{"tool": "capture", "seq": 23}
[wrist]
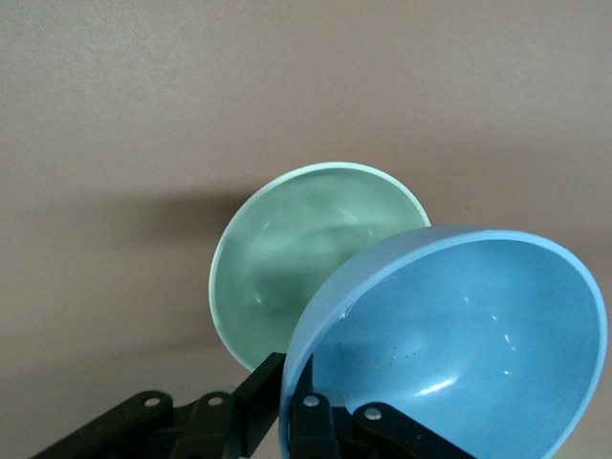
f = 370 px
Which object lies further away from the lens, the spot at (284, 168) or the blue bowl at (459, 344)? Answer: spot at (284, 168)
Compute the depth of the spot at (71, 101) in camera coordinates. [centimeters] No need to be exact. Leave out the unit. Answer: 20
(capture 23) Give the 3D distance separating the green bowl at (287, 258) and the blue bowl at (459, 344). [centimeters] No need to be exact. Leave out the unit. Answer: 12
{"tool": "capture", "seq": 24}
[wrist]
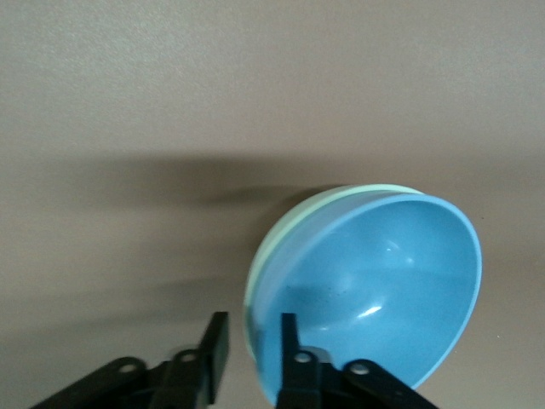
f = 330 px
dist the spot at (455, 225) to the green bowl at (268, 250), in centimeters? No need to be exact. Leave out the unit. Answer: 10
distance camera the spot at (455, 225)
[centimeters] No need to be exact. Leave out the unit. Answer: 18
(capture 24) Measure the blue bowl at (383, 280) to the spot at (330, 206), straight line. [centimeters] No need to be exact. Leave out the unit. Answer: 9
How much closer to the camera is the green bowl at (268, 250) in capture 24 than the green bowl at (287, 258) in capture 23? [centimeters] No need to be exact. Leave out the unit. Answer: 9
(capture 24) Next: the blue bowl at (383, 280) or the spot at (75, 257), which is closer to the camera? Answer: spot at (75, 257)
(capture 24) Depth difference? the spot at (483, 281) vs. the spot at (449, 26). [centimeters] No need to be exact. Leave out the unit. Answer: 7
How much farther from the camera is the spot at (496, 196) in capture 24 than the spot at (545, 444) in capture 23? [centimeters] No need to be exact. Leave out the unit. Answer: 11
